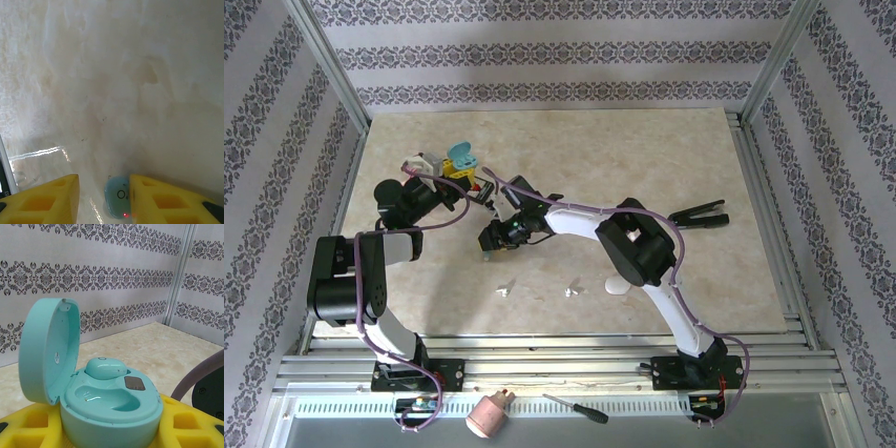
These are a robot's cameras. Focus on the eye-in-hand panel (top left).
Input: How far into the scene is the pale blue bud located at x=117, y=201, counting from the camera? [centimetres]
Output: I'd say 9.8 cm.
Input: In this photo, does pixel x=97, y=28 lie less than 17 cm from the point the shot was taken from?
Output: yep
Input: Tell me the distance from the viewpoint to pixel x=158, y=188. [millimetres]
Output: I'd say 74 mm.
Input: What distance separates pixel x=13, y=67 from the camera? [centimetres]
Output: 24.5 cm or so.
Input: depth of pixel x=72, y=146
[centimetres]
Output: It's about 14.6 cm away.
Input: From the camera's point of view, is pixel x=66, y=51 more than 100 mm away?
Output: yep
